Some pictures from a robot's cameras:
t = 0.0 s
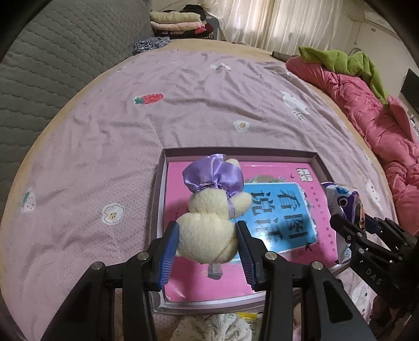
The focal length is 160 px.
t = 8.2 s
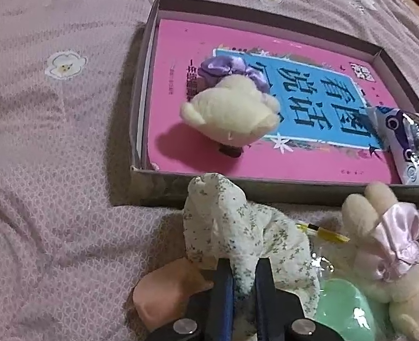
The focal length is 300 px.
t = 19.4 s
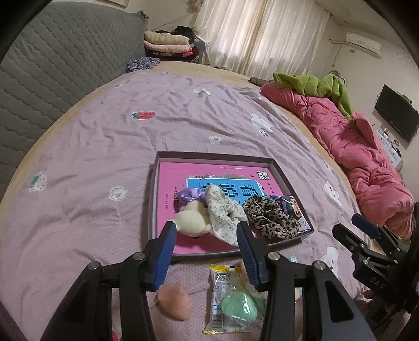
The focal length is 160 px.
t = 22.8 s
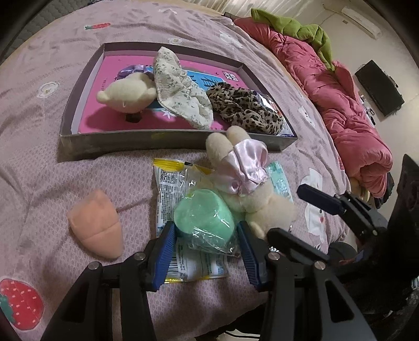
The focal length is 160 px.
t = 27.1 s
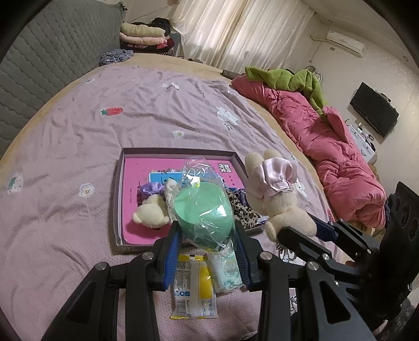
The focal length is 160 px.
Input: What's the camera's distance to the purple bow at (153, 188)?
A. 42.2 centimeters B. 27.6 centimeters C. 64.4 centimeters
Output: B. 27.6 centimeters
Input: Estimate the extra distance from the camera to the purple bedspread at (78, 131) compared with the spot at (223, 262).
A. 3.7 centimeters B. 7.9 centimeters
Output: B. 7.9 centimeters
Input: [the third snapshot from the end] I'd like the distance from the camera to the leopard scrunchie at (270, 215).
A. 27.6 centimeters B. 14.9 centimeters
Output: A. 27.6 centimeters
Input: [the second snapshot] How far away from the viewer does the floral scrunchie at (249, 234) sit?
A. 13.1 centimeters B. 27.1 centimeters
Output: A. 13.1 centimeters
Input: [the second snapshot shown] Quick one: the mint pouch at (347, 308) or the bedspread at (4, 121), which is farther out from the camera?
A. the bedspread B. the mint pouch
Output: A. the bedspread
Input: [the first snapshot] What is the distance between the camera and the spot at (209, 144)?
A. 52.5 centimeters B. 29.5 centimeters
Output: B. 29.5 centimeters
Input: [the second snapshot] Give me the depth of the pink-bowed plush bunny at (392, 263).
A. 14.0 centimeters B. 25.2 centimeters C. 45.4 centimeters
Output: A. 14.0 centimeters
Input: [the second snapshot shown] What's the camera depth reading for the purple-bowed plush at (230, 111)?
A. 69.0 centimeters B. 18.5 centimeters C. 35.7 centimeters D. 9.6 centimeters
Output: B. 18.5 centimeters
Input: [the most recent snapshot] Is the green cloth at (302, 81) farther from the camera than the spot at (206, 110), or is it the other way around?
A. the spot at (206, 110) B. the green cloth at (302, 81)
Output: B. the green cloth at (302, 81)
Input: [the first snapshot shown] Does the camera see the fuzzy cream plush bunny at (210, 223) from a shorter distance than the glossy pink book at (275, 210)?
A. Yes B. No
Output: A. Yes
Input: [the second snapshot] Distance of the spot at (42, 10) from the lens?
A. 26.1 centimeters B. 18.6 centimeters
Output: A. 26.1 centimeters
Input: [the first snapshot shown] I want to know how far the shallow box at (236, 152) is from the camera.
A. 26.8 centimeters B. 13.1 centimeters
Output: A. 26.8 centimeters
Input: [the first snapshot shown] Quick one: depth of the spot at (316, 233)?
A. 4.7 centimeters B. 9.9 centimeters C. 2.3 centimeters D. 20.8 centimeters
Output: D. 20.8 centimeters
